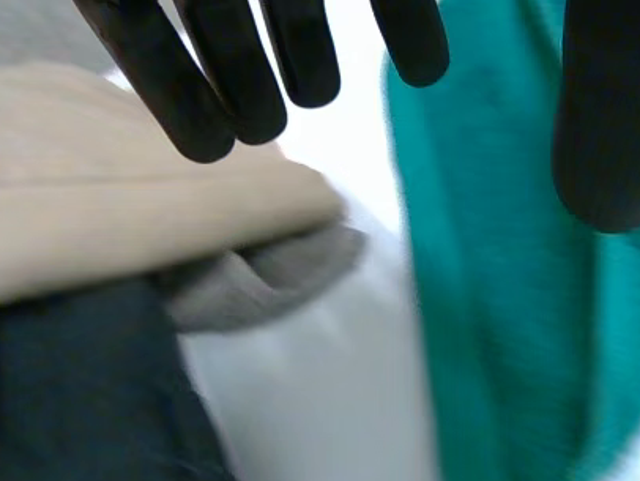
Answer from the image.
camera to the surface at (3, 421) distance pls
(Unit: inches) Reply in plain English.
The surface at (3, 421) sits about 8in away.
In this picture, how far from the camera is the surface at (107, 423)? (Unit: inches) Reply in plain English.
The surface at (107, 423) sits about 8in away.
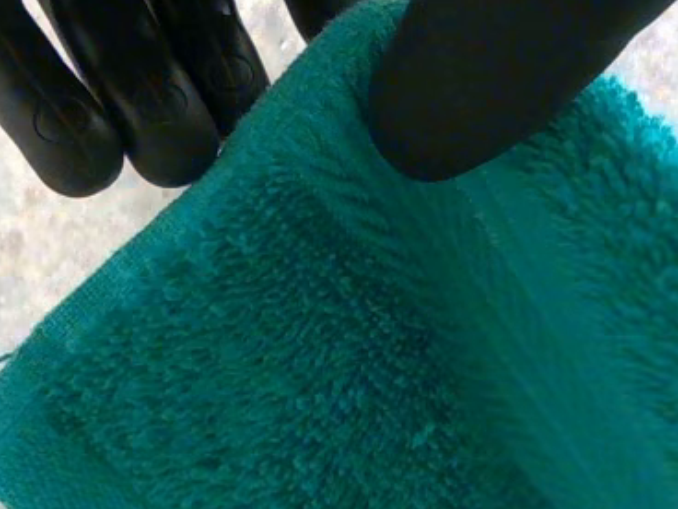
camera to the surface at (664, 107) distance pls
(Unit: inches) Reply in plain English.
The surface at (664, 107) sits about 32in away.
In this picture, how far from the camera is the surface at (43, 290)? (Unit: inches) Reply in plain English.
The surface at (43, 290) sits about 22in away.
